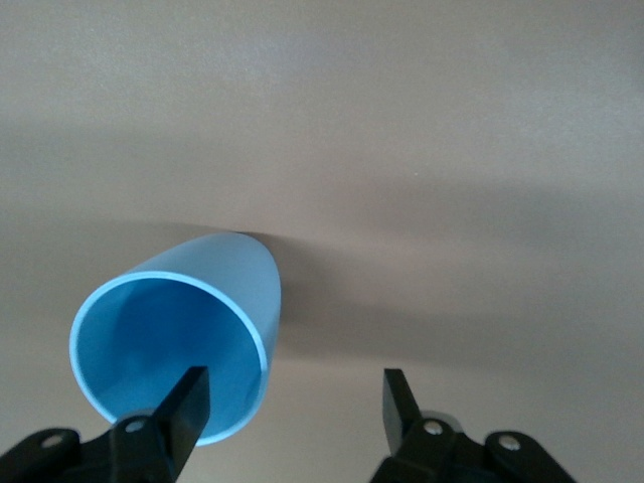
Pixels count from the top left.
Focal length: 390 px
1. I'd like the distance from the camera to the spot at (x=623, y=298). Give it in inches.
10 inches
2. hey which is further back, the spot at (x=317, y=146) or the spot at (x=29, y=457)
the spot at (x=317, y=146)
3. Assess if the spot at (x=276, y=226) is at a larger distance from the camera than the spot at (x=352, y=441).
no
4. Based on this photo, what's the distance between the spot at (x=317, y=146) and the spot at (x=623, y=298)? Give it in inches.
8 inches
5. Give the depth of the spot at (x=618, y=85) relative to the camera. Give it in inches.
8 inches
